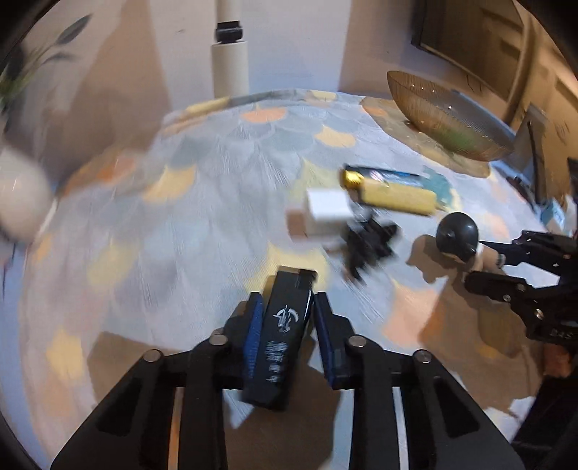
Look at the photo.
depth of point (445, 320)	12 cm.
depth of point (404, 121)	29 cm.
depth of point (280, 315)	11 cm.
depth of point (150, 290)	13 cm.
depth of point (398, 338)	12 cm.
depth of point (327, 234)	16 cm.
